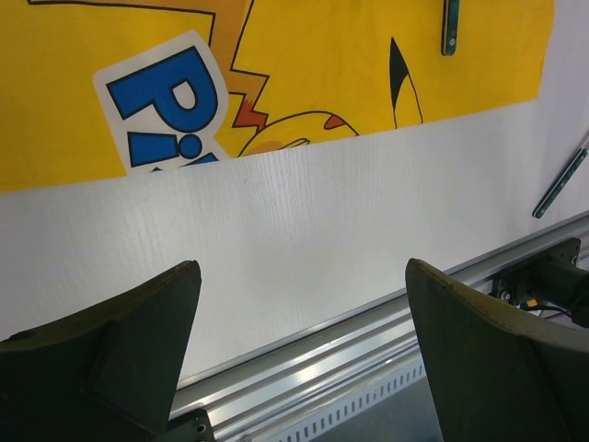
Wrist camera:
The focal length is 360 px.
Q: How far into the scene is the thin dark utensil at 560,184, counting from the camera? Roughly is fine.
A: About 20in.
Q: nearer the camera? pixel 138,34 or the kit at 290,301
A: No kit visible.
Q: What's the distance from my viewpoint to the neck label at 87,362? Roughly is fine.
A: No neck label in view.
